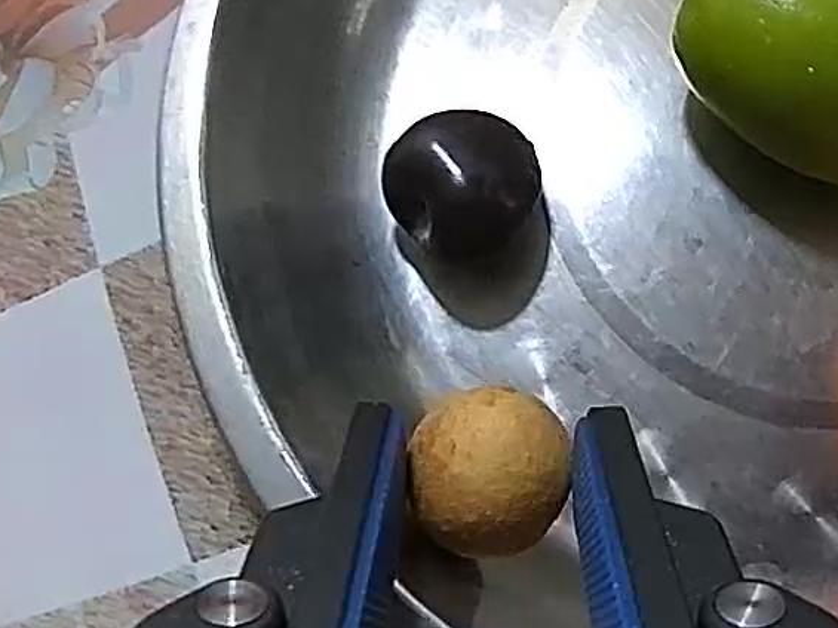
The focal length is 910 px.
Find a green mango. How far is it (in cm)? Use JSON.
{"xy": [795, 46], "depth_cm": 14.3}
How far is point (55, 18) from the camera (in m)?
0.195
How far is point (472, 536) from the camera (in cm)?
11.7
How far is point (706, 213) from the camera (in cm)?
16.6
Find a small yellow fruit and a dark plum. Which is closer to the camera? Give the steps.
Small yellow fruit: at (490, 455), depth ≈ 11.8 cm
Dark plum: at (457, 180), depth ≈ 15.0 cm
Compare the depths: 11.8 < 15.0
Closer: small yellow fruit
